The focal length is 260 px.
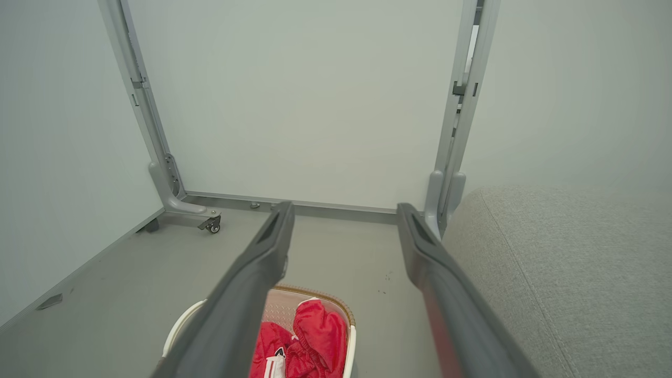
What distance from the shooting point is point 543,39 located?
60.3 cm

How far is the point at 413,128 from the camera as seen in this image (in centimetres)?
76.1

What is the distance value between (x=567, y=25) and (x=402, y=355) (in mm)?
846

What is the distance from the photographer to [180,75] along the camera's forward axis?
80.6 cm

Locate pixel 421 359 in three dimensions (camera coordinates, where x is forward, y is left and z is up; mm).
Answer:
(525, -179, -354)

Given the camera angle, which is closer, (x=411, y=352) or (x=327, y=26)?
(x=411, y=352)

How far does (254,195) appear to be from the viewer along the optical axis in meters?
0.974

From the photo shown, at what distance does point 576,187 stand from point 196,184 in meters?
1.122

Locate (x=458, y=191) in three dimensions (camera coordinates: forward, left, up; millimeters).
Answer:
(808, -389, -12)

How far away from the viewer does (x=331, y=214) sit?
3.290 feet

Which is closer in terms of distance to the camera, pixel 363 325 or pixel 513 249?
pixel 513 249

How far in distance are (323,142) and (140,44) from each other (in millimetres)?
646

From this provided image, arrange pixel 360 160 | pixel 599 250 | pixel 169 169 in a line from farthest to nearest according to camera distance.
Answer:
pixel 169 169, pixel 360 160, pixel 599 250

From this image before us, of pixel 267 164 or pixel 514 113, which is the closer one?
pixel 514 113

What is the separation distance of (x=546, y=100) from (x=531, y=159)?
168 mm

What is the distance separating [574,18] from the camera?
0.571 m

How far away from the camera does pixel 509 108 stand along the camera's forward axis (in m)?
0.686

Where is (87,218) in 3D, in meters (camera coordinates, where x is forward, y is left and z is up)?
(0.656, 0.652, -0.080)

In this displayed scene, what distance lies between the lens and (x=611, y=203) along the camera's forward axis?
38.8 cm

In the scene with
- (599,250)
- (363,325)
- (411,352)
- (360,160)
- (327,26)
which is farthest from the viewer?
(360,160)

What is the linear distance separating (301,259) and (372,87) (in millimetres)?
550

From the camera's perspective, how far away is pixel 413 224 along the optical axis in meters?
0.094

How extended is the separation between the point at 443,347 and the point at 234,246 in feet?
2.869
